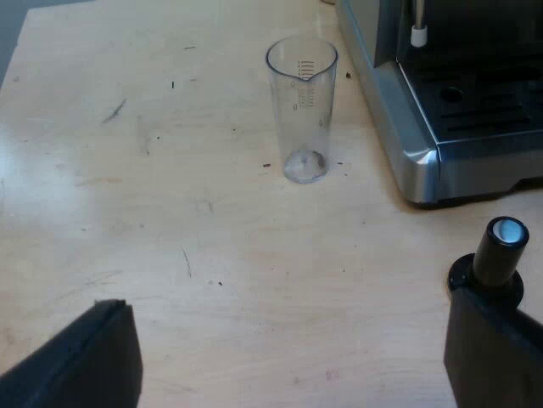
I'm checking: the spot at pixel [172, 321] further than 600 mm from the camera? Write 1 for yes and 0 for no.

0

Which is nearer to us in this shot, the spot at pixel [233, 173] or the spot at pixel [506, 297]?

the spot at pixel [506, 297]

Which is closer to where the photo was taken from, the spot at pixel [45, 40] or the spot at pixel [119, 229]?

the spot at pixel [119, 229]

